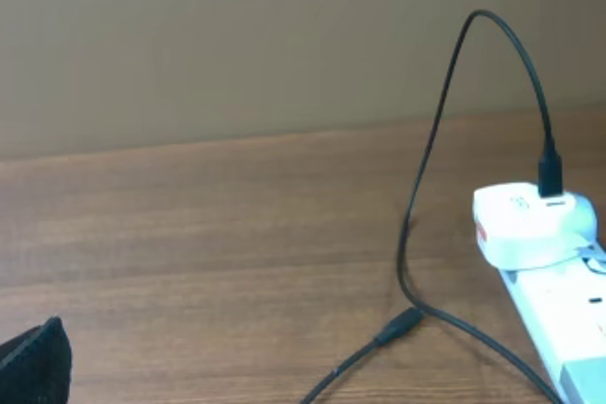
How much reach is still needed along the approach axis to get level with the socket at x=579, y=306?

18.8 cm in the pointing direction.

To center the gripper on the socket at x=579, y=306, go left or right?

The socket at x=579, y=306? right.

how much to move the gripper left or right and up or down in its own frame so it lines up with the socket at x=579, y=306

It's 12.3 cm right and 14.8 cm down in the gripper's frame.

